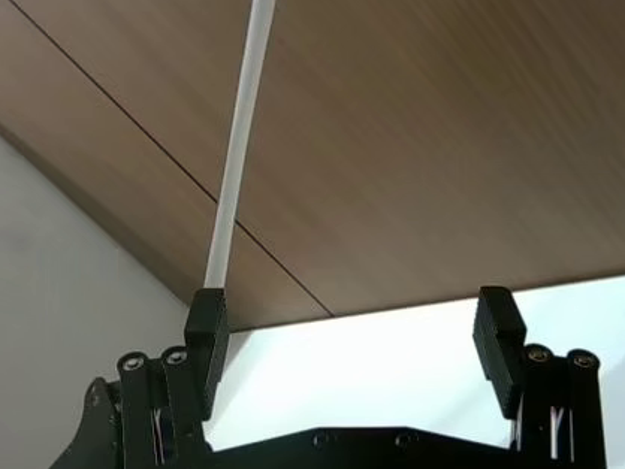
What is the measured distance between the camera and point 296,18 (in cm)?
40.3

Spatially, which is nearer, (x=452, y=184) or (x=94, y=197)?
(x=452, y=184)

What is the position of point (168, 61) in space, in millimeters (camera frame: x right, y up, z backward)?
(-127, 152, -514)

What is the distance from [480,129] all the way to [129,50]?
326 mm

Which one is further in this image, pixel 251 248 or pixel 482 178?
pixel 251 248

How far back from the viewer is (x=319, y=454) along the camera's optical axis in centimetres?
12.2

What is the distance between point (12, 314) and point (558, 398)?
866 millimetres

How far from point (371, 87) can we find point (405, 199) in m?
0.106

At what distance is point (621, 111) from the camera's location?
330mm

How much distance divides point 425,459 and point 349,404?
0.462 m

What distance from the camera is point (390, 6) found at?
36.0cm

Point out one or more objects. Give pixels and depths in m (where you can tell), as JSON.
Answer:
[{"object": "wooden wall", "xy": [506, 48], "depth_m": 0.340}, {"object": "straw", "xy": [234, 138]}]

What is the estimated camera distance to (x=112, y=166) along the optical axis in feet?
2.374

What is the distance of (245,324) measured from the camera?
873 mm

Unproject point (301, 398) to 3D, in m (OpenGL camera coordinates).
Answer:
(-0.012, -0.179, -0.645)

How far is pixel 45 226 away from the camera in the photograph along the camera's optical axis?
89.5cm

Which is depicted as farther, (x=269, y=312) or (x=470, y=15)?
(x=269, y=312)

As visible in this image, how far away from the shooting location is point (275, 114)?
487mm
